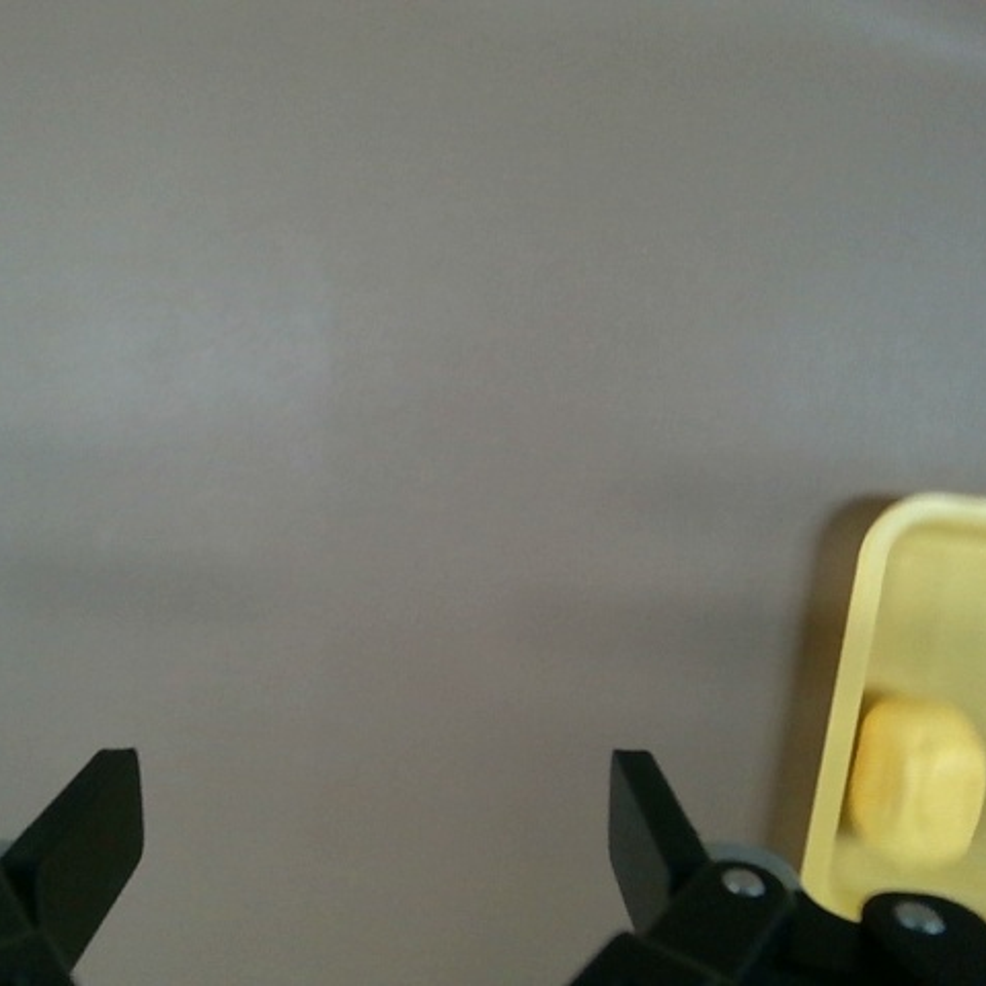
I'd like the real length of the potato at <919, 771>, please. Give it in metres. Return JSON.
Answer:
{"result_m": 0.095}
